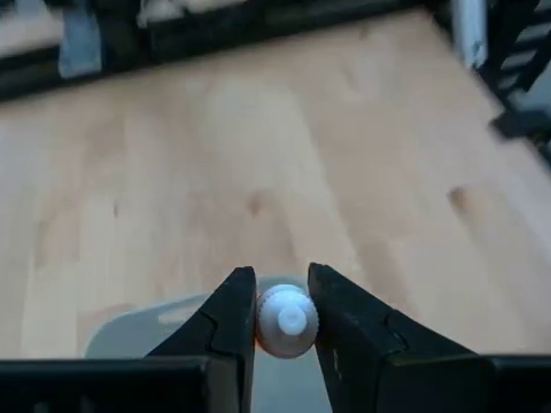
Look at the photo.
Operator: What's the distance from my viewpoint to the spot at column 148, row 371?
Robot: About 34 mm.
Operator: Estimate how far from the lens the spot at column 172, row 68 is.
Robot: About 469 mm.
Operator: the depth at the spot at column 374, row 278?
Robot: About 306 mm.
Operator: If I'm looking through this camera, how far away is the spot at column 344, row 34?
Robot: About 483 mm.
